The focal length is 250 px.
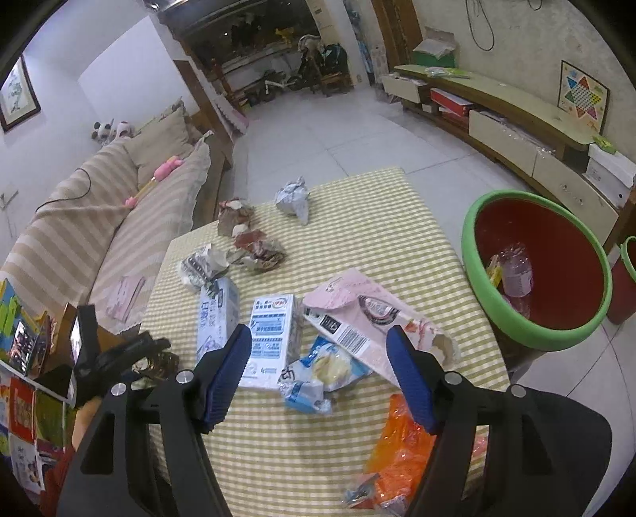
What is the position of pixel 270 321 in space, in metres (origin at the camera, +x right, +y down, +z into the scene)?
(-0.053, 0.059, 0.262)

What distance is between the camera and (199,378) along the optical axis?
7.7cm

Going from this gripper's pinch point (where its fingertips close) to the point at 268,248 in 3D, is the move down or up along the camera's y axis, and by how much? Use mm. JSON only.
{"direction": "up", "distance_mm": 64}

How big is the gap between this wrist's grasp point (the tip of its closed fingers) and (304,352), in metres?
0.15

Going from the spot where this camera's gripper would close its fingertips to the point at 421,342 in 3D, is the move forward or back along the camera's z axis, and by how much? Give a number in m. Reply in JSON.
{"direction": "forward", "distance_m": 0.061}

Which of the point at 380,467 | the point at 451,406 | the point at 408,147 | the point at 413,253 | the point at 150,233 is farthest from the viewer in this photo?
the point at 408,147

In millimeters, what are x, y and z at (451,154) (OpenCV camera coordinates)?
(757, -646, 1136)

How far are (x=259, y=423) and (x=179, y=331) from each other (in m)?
0.21

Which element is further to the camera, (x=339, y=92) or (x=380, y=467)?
(x=339, y=92)

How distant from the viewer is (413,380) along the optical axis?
0.08 meters

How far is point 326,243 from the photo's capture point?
0.36 metres

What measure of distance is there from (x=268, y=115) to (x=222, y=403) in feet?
11.31

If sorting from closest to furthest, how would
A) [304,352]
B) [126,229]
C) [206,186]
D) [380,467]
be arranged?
[380,467]
[304,352]
[126,229]
[206,186]

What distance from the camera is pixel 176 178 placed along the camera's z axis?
1.07 metres

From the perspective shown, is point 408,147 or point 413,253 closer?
point 413,253

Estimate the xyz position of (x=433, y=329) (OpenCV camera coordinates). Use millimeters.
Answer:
(96, 51, 185)

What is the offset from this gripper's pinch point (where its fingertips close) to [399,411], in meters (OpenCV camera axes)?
(0.065, 0.081, 0.039)

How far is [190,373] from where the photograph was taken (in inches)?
3.10

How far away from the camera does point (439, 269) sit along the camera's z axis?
0.28 m

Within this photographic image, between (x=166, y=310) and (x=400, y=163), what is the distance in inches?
50.38

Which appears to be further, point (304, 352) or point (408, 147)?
point (408, 147)

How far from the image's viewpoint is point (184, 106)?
1.33 meters

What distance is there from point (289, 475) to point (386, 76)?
2149mm

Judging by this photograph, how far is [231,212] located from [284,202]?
0.10 metres

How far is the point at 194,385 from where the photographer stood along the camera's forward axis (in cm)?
7.4

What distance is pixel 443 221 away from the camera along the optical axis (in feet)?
2.92

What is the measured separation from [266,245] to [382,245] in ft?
0.52
